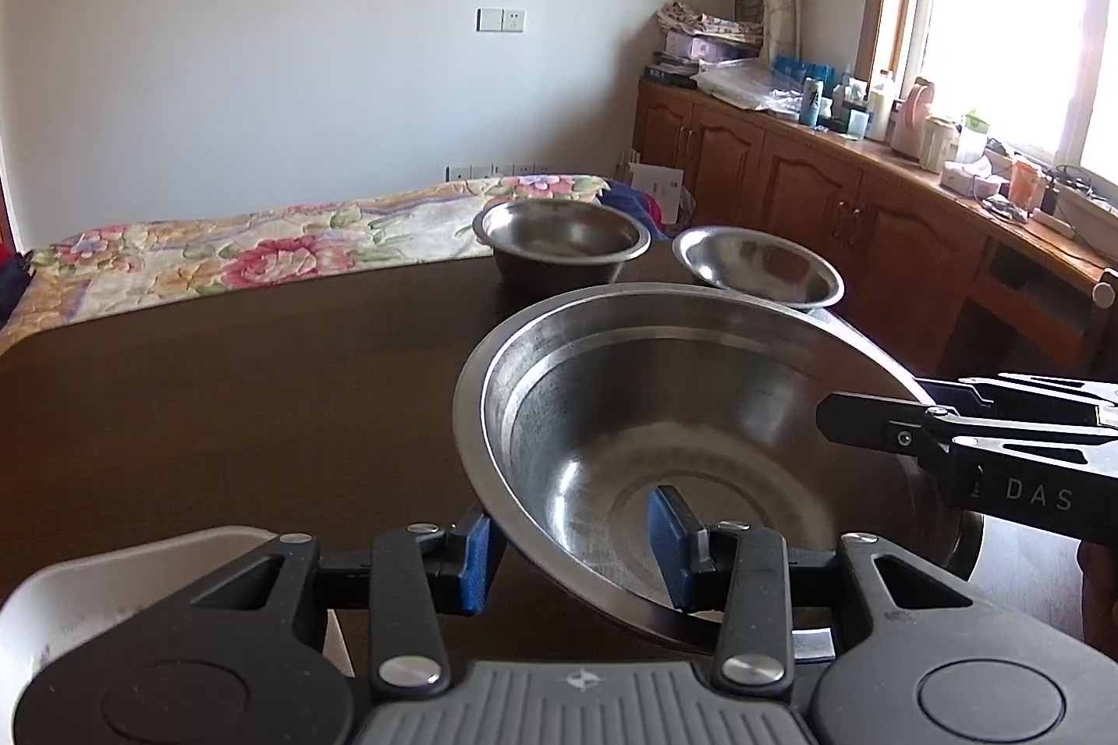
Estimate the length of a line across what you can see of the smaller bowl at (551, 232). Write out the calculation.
Physical span ~ 11.0 cm
Edges: (489, 247), (648, 247)
Span in the image = 648 - 489 = 159 px
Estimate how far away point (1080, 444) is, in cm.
12.4
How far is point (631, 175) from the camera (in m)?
2.112
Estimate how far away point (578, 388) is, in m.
0.209
